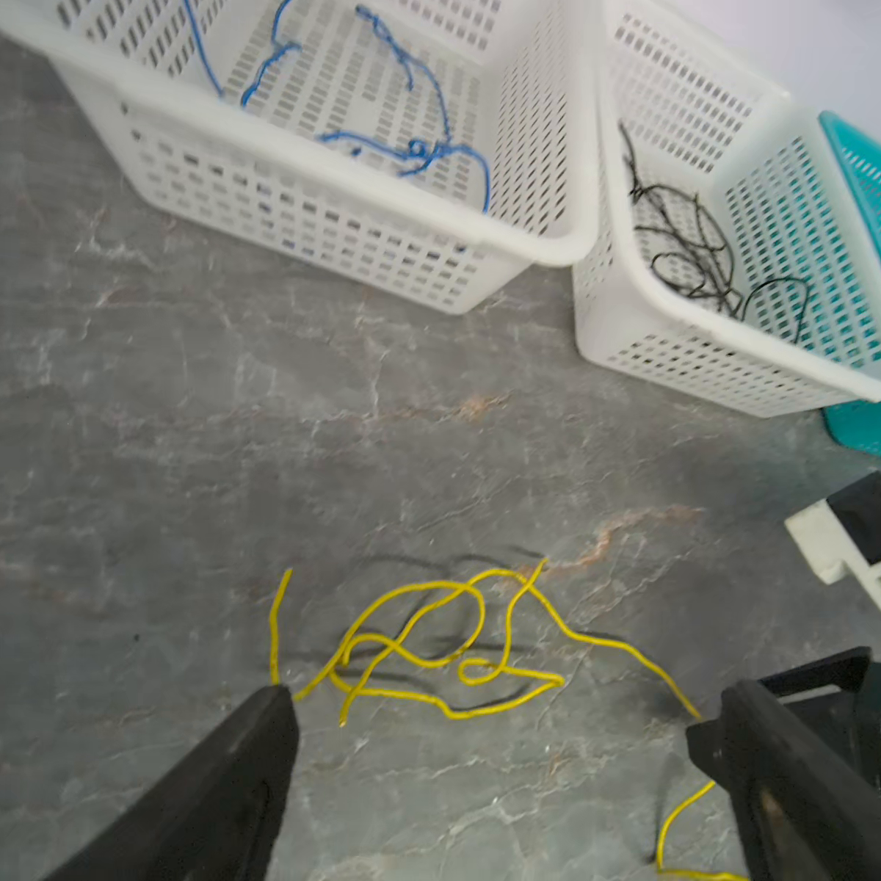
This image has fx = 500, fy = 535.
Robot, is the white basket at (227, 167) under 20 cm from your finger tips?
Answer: No.
